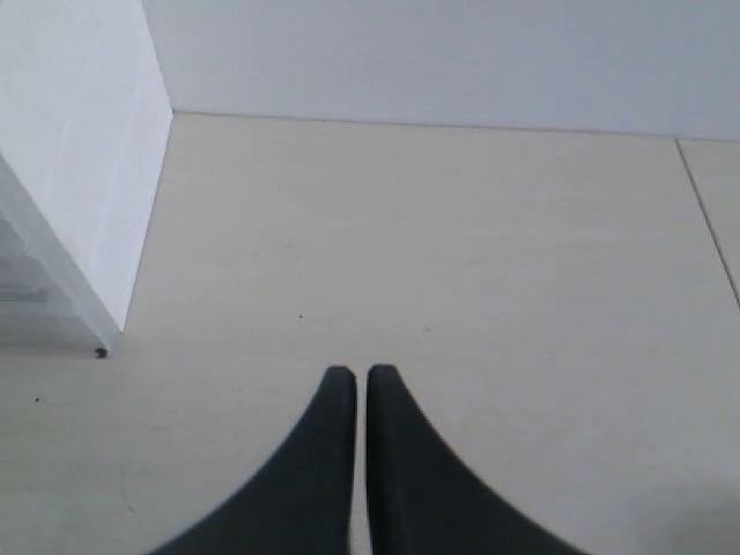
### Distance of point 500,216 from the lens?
527 millimetres.

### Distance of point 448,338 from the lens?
458 millimetres.

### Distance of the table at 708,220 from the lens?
544 millimetres.

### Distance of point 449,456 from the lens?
83 millimetres.

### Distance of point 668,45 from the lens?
486 millimetres.

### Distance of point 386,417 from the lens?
93 millimetres.

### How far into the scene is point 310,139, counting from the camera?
559 millimetres.

